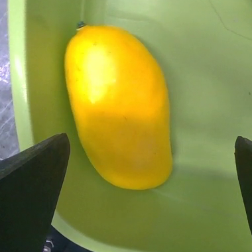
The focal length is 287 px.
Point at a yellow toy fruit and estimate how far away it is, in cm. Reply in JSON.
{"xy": [118, 107], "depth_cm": 16.6}
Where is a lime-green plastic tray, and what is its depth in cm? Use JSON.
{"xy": [215, 67], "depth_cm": 21.9}
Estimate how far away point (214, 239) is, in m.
0.190
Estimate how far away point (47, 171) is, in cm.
12.1
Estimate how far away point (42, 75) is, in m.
0.152
